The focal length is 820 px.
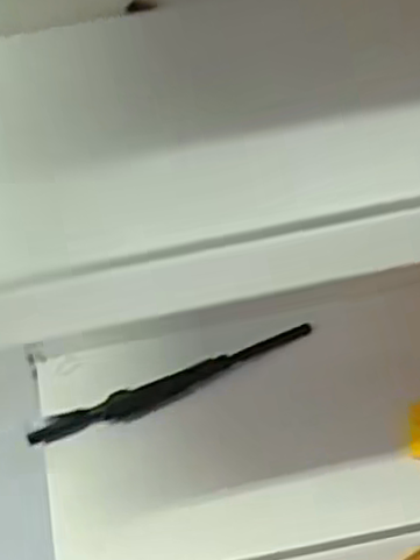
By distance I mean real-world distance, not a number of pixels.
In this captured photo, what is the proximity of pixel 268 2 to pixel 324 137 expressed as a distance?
0.283 meters

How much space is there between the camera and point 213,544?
68.9cm

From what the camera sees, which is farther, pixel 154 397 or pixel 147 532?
pixel 154 397

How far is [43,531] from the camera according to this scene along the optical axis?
1.197m

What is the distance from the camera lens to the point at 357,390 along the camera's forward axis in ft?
2.685

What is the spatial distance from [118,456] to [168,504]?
72 millimetres

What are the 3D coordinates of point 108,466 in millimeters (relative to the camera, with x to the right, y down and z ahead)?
(-96, 176, 758)

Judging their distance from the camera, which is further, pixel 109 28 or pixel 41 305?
pixel 109 28

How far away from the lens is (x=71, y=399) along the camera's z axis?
0.822 metres

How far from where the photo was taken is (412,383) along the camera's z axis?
0.827 meters

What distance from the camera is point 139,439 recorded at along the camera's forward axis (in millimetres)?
782

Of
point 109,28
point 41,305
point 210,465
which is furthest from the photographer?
point 210,465

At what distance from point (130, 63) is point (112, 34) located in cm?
4.6

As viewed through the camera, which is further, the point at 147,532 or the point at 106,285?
the point at 147,532

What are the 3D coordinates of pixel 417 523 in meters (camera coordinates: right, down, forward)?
(0.179, 0.210, 0.695)

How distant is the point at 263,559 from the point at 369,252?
1.121ft

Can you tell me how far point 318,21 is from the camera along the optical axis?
78.4 centimetres

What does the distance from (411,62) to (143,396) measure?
1.274ft

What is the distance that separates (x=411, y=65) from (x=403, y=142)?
0.742ft

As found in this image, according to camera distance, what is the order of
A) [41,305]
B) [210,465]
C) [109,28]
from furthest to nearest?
[210,465], [109,28], [41,305]

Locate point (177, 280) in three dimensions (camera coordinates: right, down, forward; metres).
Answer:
(-0.017, 0.001, 0.436)

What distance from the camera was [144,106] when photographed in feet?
2.517

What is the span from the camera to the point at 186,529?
0.708 meters
